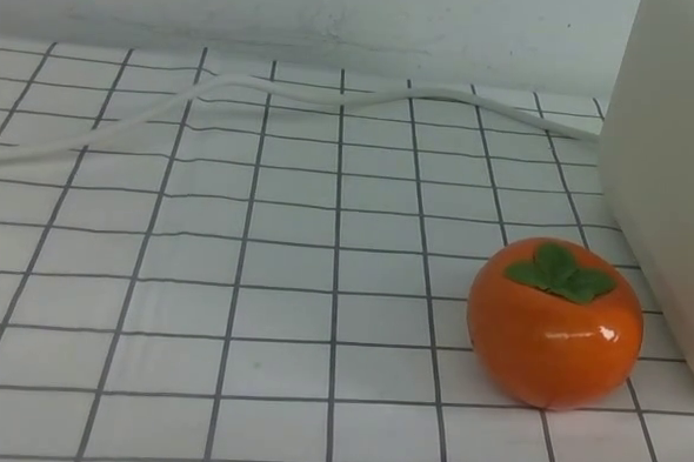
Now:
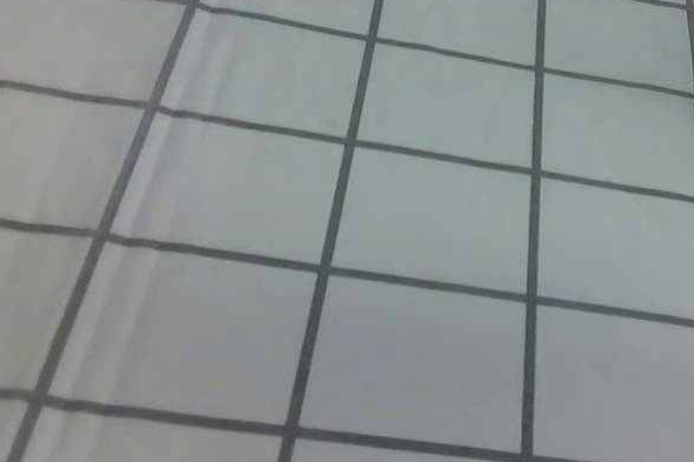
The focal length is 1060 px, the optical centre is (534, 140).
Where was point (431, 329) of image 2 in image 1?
out of view
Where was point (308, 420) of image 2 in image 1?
out of view
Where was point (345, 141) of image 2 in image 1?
out of view
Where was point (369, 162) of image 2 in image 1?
out of view
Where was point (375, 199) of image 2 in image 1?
out of view
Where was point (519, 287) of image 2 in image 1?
out of view
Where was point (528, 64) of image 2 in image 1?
out of view
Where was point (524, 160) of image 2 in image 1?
out of view
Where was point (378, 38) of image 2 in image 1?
out of view
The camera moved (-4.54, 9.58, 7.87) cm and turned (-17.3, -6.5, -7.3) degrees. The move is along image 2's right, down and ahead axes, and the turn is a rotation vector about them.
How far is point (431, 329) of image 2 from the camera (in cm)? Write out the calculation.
Same point in image 1: out of view, so can't triangulate
Estimated depth ≈ 23.4 cm
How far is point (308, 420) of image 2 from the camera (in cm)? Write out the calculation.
Same point in image 1: out of view, so can't triangulate
Estimated depth ≈ 21.2 cm
